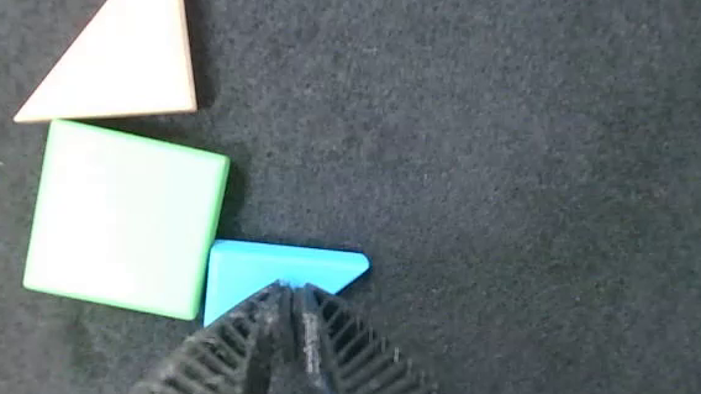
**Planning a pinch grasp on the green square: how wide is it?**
3.7 centimetres

